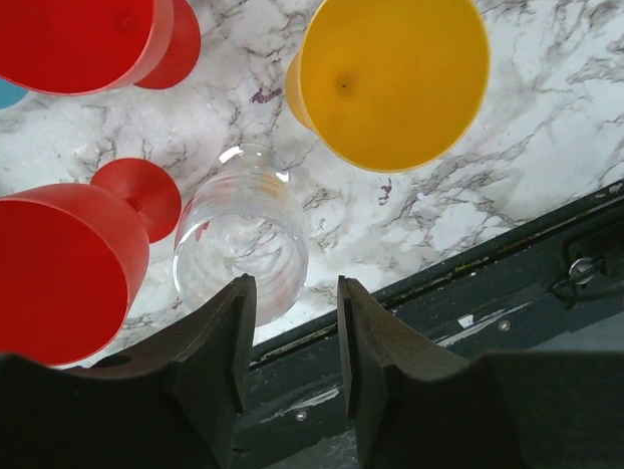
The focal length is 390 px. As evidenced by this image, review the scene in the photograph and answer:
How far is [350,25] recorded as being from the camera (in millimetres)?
200

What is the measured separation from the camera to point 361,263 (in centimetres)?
37.8

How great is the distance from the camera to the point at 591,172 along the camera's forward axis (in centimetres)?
37.6

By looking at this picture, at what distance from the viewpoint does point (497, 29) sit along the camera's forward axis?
1.057 ft

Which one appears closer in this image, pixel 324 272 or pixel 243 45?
pixel 243 45

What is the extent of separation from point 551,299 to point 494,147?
7.33 inches

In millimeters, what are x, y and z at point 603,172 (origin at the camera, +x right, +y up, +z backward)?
(284, 61, -378)

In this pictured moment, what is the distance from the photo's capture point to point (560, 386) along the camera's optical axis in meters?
0.032

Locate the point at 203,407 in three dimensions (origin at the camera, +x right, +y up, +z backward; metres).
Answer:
(-0.022, -0.035, -0.079)

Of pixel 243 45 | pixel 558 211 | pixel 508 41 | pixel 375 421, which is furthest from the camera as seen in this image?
pixel 558 211

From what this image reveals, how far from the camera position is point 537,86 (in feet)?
1.122

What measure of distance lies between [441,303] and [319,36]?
309 millimetres

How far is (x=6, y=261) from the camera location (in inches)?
7.28

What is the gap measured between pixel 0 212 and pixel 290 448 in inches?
15.22

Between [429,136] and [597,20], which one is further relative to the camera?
[597,20]

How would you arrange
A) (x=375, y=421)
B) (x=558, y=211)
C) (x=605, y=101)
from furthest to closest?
(x=558, y=211) → (x=605, y=101) → (x=375, y=421)

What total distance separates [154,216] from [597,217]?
1.409ft

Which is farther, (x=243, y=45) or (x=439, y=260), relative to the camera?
(x=439, y=260)

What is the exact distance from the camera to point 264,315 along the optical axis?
0.185 m

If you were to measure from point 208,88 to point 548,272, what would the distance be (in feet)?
1.241

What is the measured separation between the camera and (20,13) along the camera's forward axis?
0.539ft

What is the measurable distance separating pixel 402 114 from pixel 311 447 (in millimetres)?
387

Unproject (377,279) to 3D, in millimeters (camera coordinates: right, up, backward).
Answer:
(65, -44, -386)
